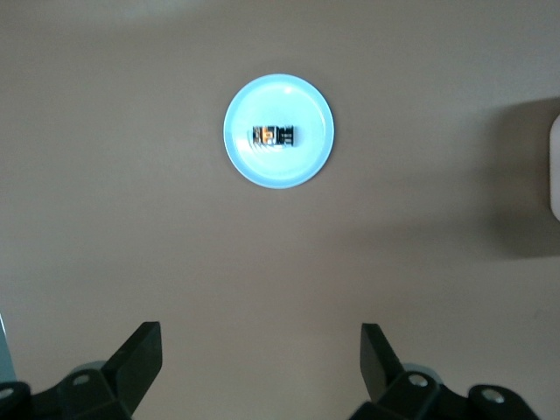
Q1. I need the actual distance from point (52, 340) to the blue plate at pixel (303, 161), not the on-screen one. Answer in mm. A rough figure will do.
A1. 633 mm

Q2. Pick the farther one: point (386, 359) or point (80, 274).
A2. point (80, 274)

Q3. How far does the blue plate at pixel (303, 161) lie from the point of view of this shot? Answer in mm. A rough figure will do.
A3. 581 mm

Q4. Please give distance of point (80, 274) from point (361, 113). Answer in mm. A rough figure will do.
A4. 613 mm

